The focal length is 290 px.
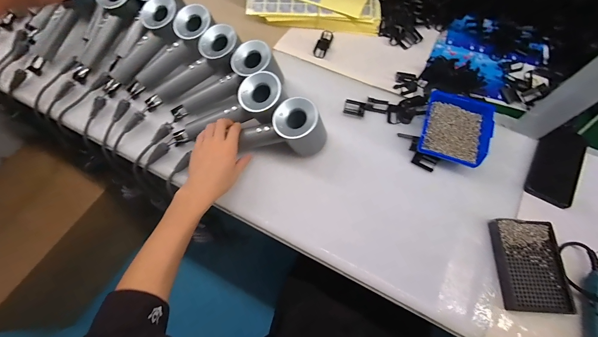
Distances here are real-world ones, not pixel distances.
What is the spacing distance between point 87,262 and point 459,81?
3.943ft

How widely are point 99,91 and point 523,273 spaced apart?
880 mm

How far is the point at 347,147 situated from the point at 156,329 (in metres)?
0.425

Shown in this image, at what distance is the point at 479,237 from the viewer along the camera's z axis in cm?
49.3

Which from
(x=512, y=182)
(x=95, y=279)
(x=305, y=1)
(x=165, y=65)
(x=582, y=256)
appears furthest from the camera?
(x=95, y=279)

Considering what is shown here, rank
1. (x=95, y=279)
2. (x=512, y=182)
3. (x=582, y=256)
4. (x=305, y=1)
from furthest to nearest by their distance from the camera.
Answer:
(x=95, y=279)
(x=305, y=1)
(x=512, y=182)
(x=582, y=256)

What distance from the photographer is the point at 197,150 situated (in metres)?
0.474

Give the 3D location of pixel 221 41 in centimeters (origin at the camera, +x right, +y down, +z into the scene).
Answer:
(-14.9, -24.5, 55.2)

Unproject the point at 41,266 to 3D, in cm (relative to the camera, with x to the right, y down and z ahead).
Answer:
(-76.0, 28.8, 84.2)

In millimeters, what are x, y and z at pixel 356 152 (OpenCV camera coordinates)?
(116, -33, 572)

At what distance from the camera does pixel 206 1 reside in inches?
31.27

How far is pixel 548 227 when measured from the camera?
0.476 metres

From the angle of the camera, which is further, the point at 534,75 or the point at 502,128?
the point at 534,75

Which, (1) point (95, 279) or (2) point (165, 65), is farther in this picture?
(1) point (95, 279)

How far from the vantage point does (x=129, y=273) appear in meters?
0.375

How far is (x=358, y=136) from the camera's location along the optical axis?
22.78 inches

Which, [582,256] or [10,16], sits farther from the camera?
[10,16]

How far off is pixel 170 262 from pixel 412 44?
0.692 metres

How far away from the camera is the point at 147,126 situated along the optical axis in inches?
24.24

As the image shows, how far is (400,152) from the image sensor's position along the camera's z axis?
0.561 m

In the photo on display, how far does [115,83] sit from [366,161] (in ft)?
1.882

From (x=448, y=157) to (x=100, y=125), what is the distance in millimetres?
704

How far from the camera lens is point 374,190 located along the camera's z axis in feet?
1.802
